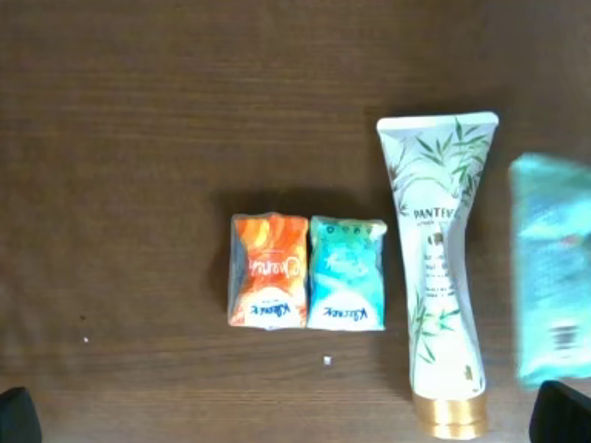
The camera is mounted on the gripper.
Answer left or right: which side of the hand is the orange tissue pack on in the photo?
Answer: Left
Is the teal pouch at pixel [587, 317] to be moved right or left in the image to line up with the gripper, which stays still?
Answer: Left
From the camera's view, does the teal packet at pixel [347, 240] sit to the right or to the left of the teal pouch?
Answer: Left
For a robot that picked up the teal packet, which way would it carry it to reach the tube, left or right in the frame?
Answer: Right
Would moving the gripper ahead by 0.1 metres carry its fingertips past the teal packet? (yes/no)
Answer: No
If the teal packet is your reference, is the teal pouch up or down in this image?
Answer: Down
